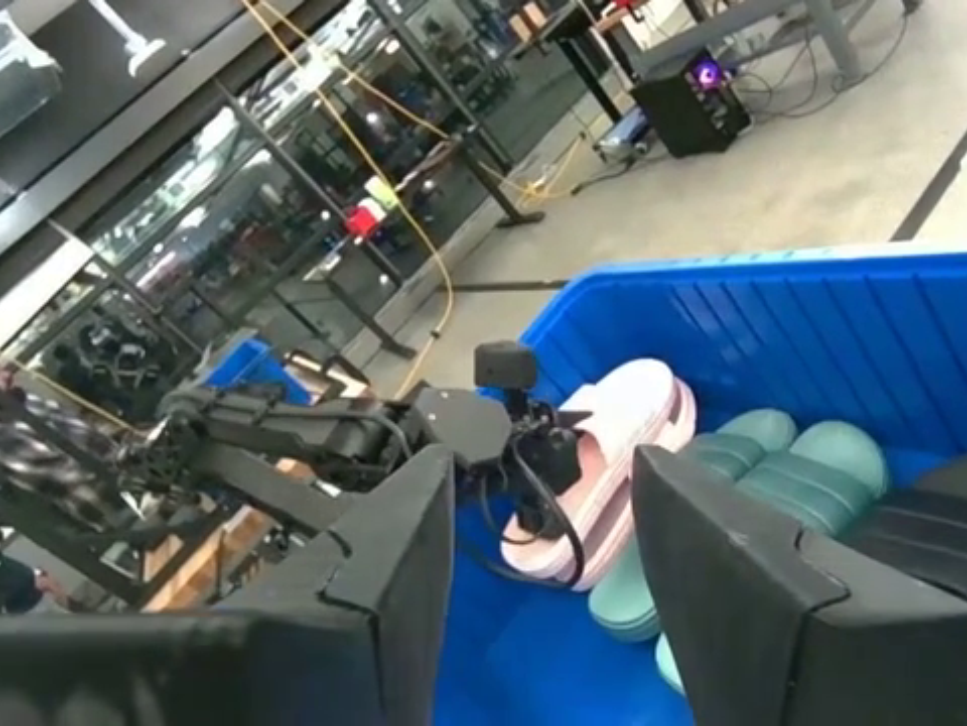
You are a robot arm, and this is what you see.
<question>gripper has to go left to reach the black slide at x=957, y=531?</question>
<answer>No</answer>
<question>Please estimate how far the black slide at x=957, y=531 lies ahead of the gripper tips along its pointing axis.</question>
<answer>~23.7cm</answer>
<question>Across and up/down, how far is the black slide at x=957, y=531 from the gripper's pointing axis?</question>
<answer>27.0cm right, then 18.2cm down</answer>
